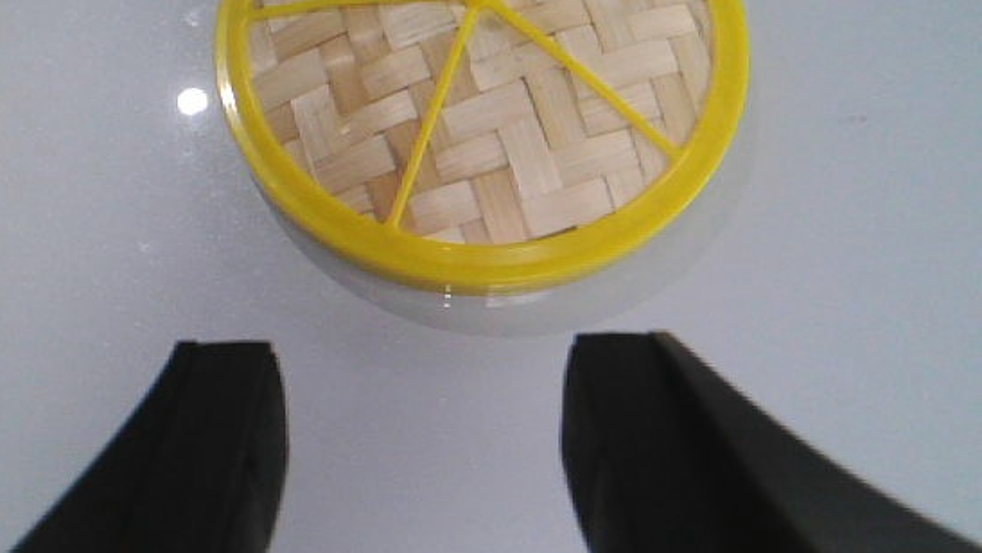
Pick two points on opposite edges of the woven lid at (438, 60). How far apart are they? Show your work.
Physical span: about 21.4 cm
Edges: (218, 60), (744, 60)
Span in the image = 744 - 218 = 526 px
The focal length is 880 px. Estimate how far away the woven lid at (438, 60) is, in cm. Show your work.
Depth = focal length * physical span / span in the image = 880 * 21.4 / 526 = 35.8 cm
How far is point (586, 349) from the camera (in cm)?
10.5
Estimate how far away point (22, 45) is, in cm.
39.2
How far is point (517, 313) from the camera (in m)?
0.336
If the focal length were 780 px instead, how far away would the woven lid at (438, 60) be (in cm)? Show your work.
Depth = focal length * physical span / span in the image = 780 * 21.4 / 526 = 31.7 cm
